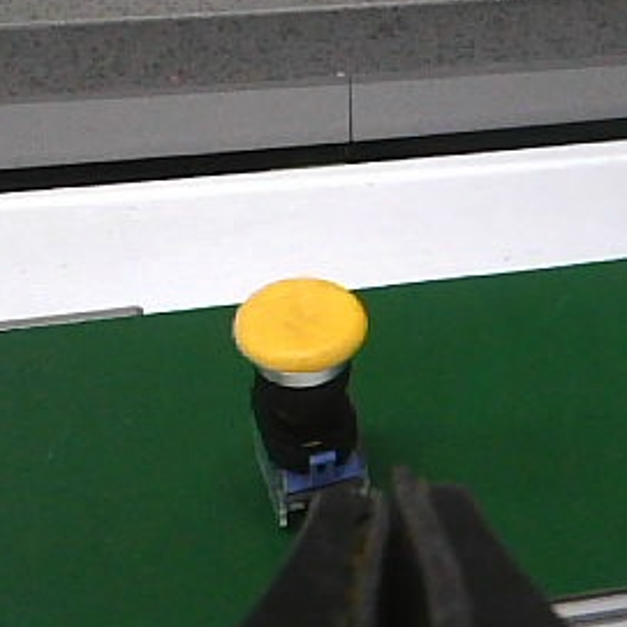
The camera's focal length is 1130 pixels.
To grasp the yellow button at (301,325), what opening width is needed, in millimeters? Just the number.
37
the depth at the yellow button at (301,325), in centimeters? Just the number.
31.4
